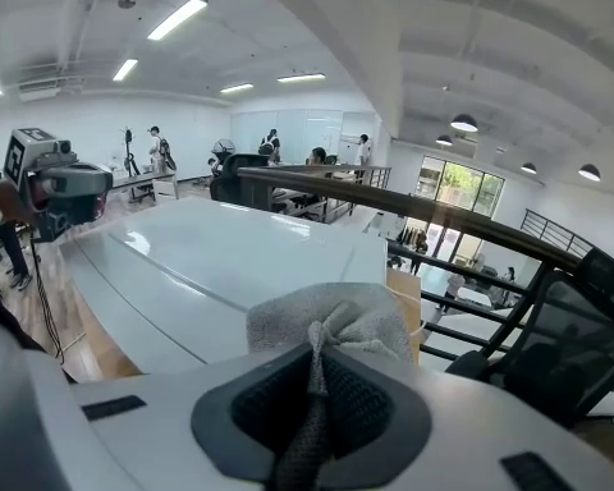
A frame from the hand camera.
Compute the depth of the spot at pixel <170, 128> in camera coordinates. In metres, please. 4.49
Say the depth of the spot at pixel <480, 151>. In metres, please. 4.14
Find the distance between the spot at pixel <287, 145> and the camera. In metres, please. 5.47
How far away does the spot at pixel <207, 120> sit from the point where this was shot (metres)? 5.28
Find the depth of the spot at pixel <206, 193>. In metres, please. 4.69
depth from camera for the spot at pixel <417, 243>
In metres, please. 7.11
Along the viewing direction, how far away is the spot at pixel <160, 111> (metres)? 4.05
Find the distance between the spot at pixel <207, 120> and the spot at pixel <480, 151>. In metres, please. 8.27
